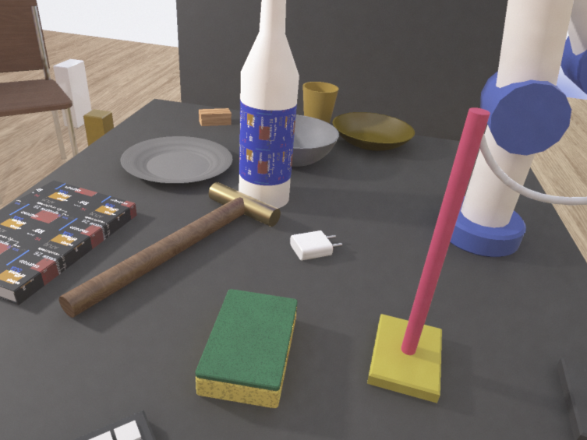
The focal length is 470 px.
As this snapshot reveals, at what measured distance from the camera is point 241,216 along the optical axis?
2.191 ft

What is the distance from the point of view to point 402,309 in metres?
0.530

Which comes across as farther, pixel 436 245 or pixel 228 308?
pixel 228 308

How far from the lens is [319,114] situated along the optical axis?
0.934 m

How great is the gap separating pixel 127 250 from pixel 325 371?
29.1cm

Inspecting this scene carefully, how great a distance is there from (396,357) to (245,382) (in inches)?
5.88

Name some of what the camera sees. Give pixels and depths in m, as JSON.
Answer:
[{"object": "plate", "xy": [176, 160], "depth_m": 0.794}, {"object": "book", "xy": [48, 236], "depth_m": 0.563}, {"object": "plug", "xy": [312, 244], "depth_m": 0.593}, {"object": "cup", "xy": [320, 100], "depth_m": 0.916}]

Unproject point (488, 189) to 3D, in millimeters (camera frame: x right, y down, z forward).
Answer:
(251, -39, 606)

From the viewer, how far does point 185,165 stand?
0.780m

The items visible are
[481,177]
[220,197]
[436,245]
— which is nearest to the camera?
[436,245]

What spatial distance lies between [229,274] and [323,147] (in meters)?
0.306

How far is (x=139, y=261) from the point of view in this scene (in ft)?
1.737

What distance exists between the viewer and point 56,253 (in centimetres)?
53.7

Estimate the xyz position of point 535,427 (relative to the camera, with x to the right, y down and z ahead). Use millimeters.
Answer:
(213, 184, 413)

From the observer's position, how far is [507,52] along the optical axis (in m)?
0.534

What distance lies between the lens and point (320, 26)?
42.65 inches

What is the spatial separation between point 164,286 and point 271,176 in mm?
219

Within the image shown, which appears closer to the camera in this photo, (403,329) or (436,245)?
(436,245)
